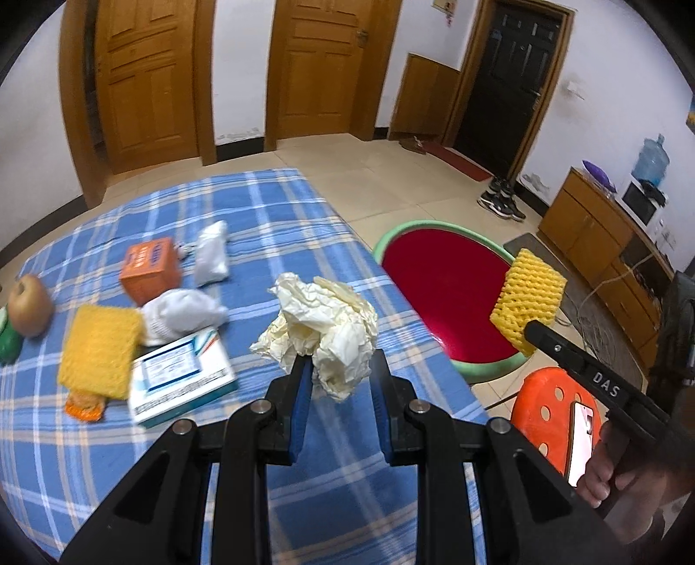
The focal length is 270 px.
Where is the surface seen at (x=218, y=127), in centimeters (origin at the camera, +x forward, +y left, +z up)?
(135.2, 80.9, 102.6)

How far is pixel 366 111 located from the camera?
190.6cm

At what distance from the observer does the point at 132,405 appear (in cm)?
13.1

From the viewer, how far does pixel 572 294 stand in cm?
118.4

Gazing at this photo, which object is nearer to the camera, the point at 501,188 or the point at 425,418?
the point at 425,418

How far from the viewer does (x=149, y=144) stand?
4.357ft

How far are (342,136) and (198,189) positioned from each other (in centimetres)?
211.3

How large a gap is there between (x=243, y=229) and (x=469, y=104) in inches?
115.03

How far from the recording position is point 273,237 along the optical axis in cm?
28.9

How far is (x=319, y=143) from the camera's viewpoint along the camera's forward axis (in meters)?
1.888

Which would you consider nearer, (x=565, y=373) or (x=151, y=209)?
(x=151, y=209)

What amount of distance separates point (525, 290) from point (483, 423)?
0.118 metres

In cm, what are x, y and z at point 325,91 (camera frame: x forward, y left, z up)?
(172.7, 15.1, 157.6)

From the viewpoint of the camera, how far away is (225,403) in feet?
0.552

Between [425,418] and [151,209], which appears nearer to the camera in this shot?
[425,418]

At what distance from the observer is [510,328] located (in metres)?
0.193

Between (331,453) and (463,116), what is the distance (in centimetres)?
307.9

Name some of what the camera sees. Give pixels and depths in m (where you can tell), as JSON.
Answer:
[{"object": "orange wrapper", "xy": [85, 407]}, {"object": "crumpled cream paper ball", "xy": [324, 328]}, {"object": "orange box", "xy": [150, 270], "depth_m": 0.181}, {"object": "net", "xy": [528, 296]}, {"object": "brown fruit", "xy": [28, 304]}, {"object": "white-teal box", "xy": [183, 370], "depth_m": 0.159}]
